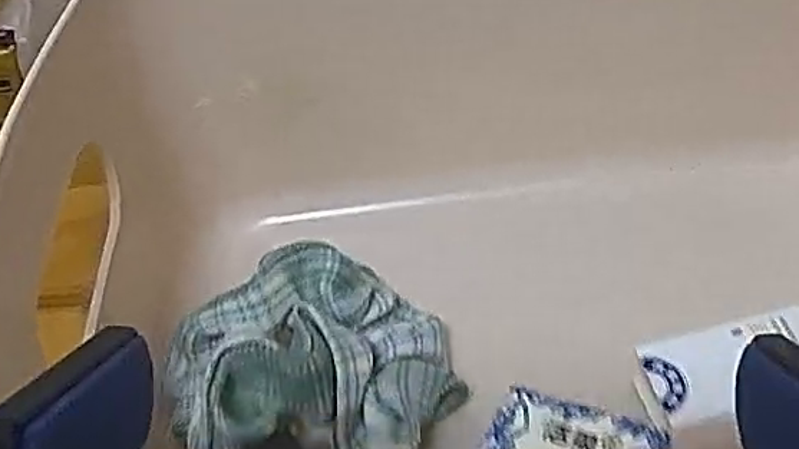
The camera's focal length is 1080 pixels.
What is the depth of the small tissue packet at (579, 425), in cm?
29.9
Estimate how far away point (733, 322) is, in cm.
33.9
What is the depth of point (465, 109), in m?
0.373
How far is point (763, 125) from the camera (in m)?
0.386
